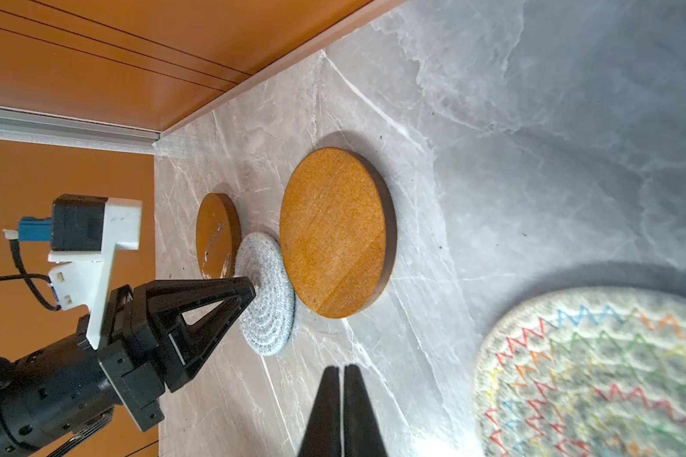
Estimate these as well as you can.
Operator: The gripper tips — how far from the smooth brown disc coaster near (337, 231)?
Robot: 0.107m
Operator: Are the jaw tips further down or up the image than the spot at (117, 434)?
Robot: up
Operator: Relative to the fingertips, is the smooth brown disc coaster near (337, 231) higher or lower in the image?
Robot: higher
